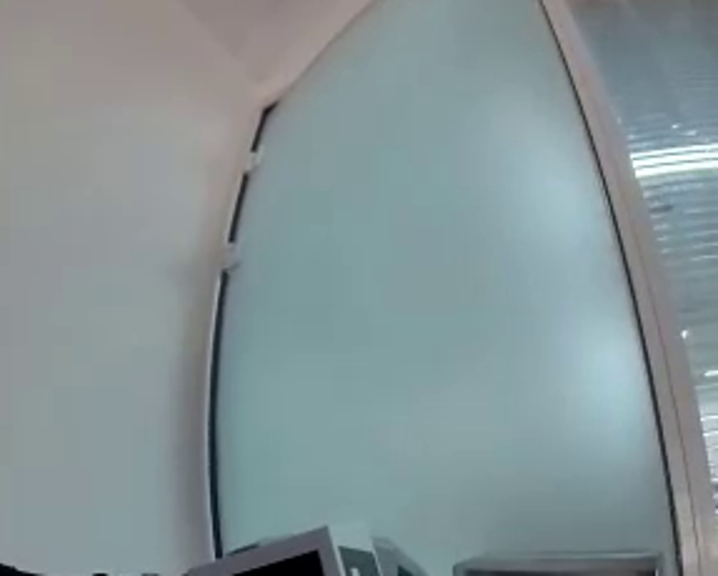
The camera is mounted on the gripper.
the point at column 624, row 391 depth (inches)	16.3
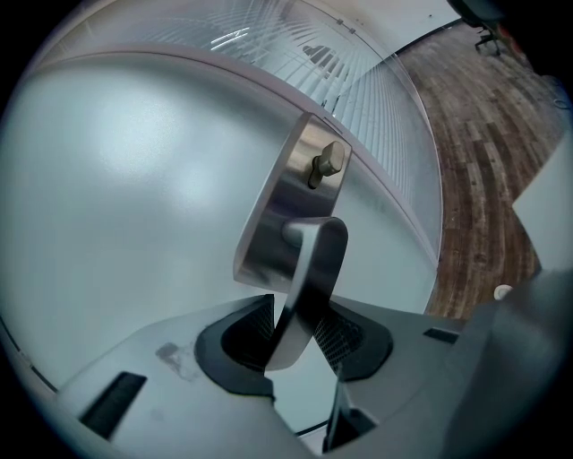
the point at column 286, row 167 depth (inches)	4.2
